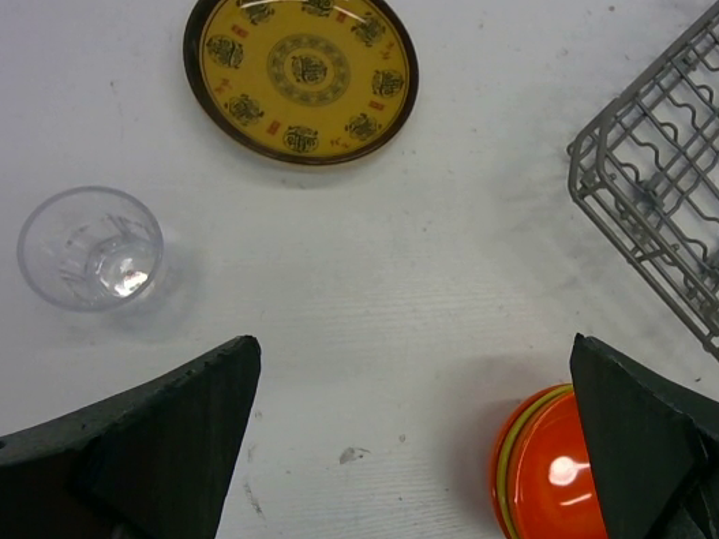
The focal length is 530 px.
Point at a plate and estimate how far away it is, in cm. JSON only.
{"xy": [302, 66], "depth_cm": 36.1}
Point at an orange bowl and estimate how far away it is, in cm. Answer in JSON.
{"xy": [554, 505], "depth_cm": 31.2}
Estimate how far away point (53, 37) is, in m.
0.338
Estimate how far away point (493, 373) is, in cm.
37.4
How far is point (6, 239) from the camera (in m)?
0.311
